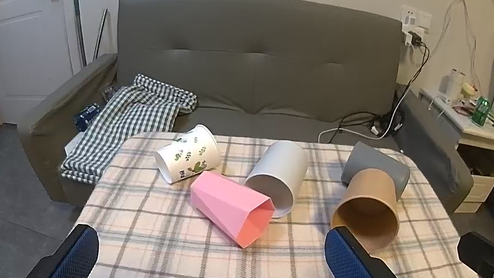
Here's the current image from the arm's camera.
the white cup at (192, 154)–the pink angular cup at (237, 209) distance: 13 centimetres
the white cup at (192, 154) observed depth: 40 centimetres
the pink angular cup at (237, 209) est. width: 6 centimetres
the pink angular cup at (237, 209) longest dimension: 11 centimetres
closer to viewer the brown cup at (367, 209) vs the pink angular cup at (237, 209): the pink angular cup
